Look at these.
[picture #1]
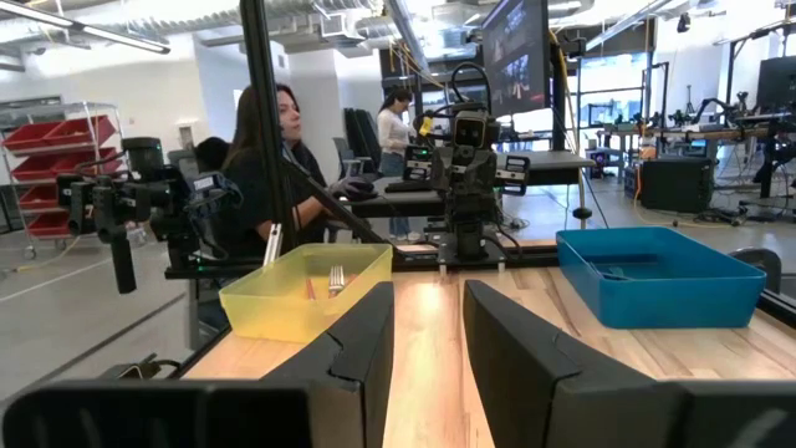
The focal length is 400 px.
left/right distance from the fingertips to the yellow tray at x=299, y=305 left by 0.135 m
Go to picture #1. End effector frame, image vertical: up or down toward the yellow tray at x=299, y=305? down
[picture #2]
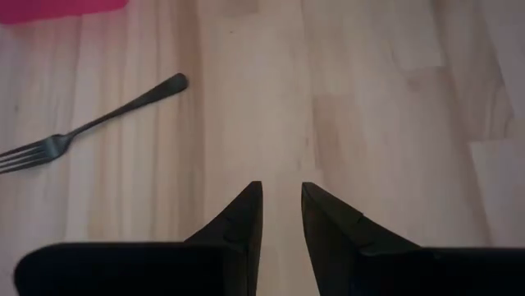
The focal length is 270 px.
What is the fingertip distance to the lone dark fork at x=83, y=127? 0.262 m
